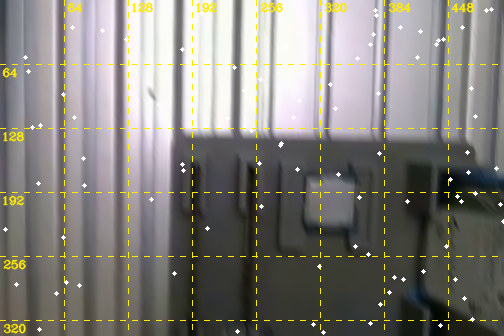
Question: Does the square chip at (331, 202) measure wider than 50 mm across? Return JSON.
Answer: {"result": false}

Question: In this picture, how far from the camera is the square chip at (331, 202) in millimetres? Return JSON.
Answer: {"result_mm": 355}

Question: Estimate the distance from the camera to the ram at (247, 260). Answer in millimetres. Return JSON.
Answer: {"result_mm": 365}

